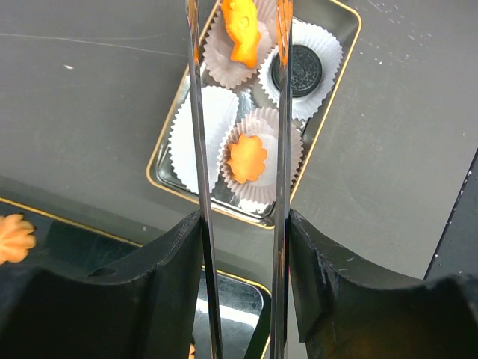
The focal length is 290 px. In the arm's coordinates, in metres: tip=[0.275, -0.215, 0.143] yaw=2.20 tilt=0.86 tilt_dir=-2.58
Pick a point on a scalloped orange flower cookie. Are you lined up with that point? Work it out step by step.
Scalloped orange flower cookie: pixel (246, 158)
Going straight down, the gripper lands at: (235, 199)
Error right in the image ~ 0.009 m
Error up in the image ~ 0.037 m
Image right, in the arm's axes = (cos(yaw), sin(yaw)) = (cos(2.20), sin(2.20)) = (-0.589, 0.808)
Image up, in the arm's axes = (-sin(yaw), cos(yaw)) = (-0.808, -0.589)
Move = error right * image right + error up * image up = 0.009 * (-0.589, 0.808) + 0.037 * (-0.808, -0.589) = (-0.035, -0.015) m
Target = tip + move = (0.275, -0.215) + (-0.035, -0.015) = (0.240, -0.230) m
Length of the move = sqrt((-0.035)**2 + (-0.015)**2) = 0.038 m
Lined up (within 0.02 m)? 0.038 >= 0.02, so no
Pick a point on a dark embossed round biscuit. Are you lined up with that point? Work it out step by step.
Dark embossed round biscuit: pixel (295, 69)
Going straight down, the gripper lands at: (235, 199)
Error right in the image ~ 0.053 m
Error up in the image ~ 0.117 m
Image right, in the arm's axes = (cos(yaw), sin(yaw)) = (cos(2.20), sin(2.20)) = (-0.589, 0.808)
Image up, in the arm's axes = (-sin(yaw), cos(yaw)) = (-0.808, -0.589)
Move = error right * image right + error up * image up = 0.053 * (-0.589, 0.808) + 0.117 * (-0.808, -0.589) = (-0.126, -0.026) m
Target = tip + move = (0.275, -0.215) + (-0.126, -0.026) = (0.149, -0.241) m
Length of the move = sqrt((-0.126)**2 + (-0.026)**2) = 0.129 m
Lined up (within 0.02 m)? 0.129 >= 0.02, so no
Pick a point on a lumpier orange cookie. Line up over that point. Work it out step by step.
Lumpier orange cookie: pixel (243, 38)
Going straight down, the gripper lands at: (235, 199)
Error right in the image ~ 0.006 m
Error up in the image ~ 0.137 m
Image right, in the arm's axes = (cos(yaw), sin(yaw)) = (cos(2.20), sin(2.20)) = (-0.589, 0.808)
Image up, in the arm's axes = (-sin(yaw), cos(yaw)) = (-0.808, -0.589)
Move = error right * image right + error up * image up = 0.006 * (-0.589, 0.808) + 0.137 * (-0.808, -0.589) = (-0.114, -0.076) m
Target = tip + move = (0.275, -0.215) + (-0.114, -0.076) = (0.161, -0.291) m
Length of the move = sqrt((-0.114)**2 + (-0.076)**2) = 0.137 m
Already lined up (within 0.02 m)? 0.137 >= 0.02, so no
